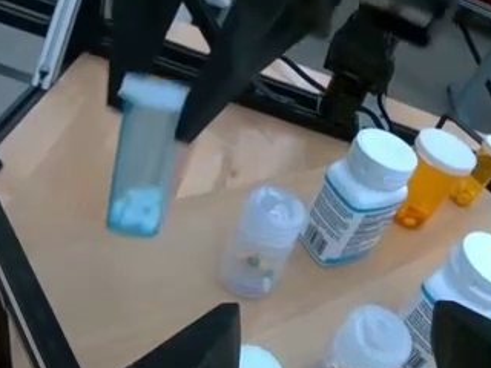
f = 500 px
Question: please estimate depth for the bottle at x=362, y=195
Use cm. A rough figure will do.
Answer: Estimated at 28cm.

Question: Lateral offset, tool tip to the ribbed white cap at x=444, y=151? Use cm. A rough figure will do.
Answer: 10cm to the right, roughly.

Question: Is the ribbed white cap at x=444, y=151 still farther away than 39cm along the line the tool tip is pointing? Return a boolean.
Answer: false

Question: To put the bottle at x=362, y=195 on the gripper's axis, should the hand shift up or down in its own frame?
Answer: You'd move down.

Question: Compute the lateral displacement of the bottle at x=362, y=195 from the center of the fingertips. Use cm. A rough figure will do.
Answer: It's 3cm to the right.

